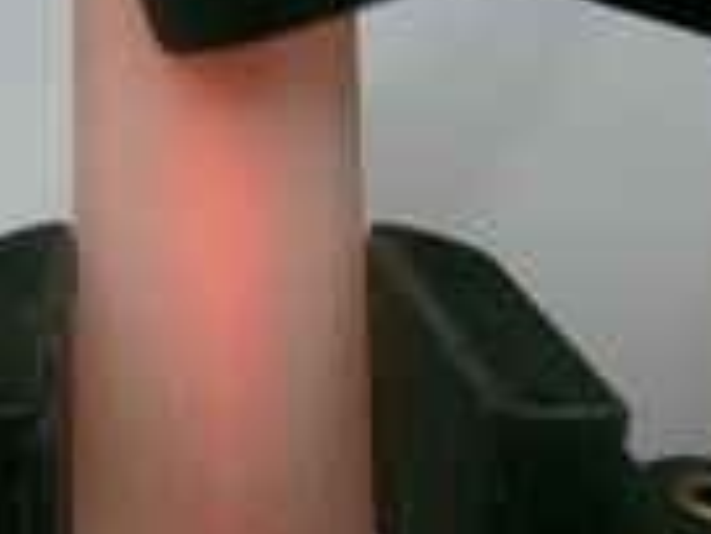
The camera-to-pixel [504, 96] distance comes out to 12in.
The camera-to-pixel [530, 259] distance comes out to 10in.
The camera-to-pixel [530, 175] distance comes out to 11in.
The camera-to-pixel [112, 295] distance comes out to 4in.
